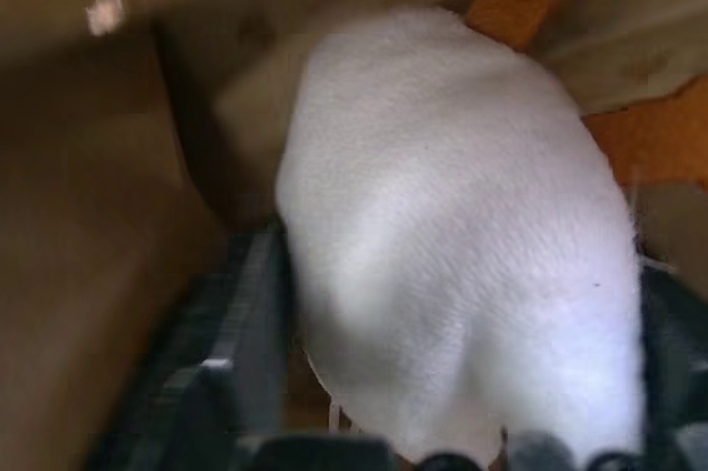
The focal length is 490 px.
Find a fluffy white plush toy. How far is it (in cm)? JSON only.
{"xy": [449, 224], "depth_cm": 6.6}
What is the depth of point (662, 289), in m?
0.07
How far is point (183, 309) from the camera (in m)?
0.07
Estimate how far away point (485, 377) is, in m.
0.07
